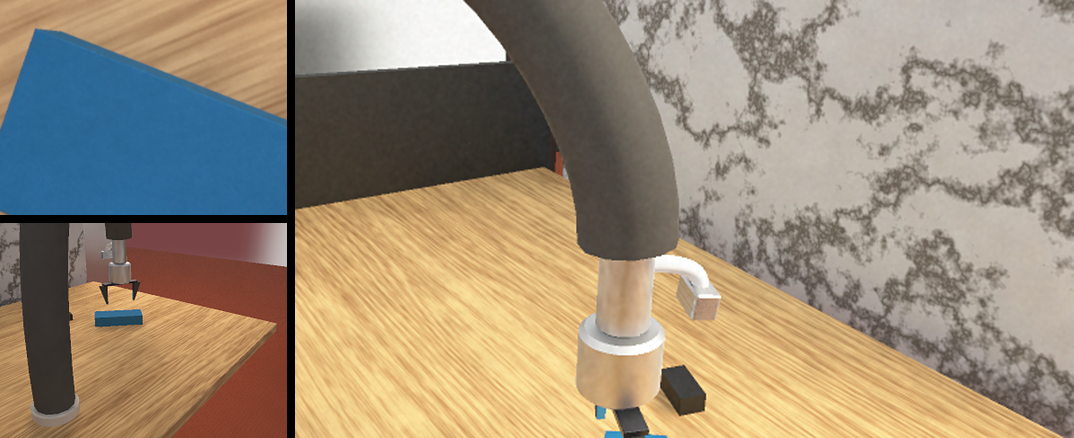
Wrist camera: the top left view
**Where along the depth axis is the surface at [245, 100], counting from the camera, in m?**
0.193 m.

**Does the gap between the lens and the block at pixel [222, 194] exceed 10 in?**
No.

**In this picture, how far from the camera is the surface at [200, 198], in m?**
0.167 m.

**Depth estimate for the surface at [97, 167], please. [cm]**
17.0 cm.

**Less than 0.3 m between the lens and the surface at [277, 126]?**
Yes.

